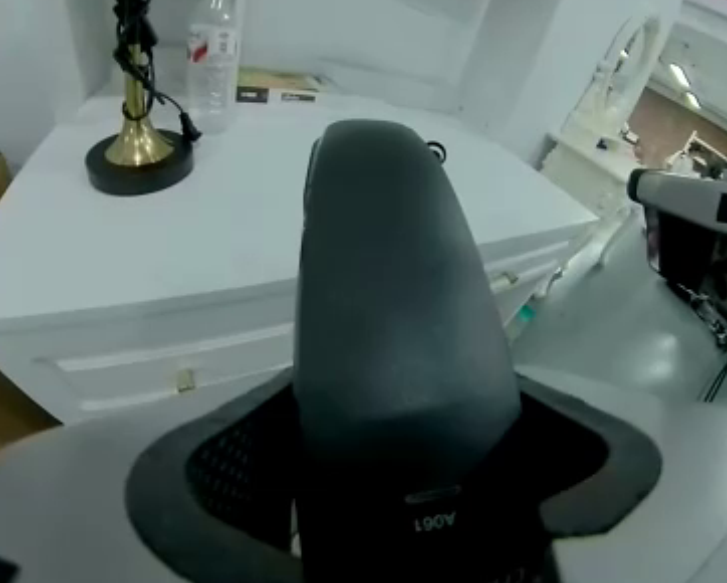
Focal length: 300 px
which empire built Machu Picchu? the Inca Empire
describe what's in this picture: A dark gripper marked A061 is in front of a white desk with drawers, which has a brass-stemmed lamp base wrapped in black cord and a clear plastic bottle on it.
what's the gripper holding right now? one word Nothing
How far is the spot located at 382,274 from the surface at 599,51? about 1637 millimeters
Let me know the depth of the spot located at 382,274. about 90 millimeters
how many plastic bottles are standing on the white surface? one
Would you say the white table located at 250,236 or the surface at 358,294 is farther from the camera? the white table located at 250,236
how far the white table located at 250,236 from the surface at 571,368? about 1539 millimeters
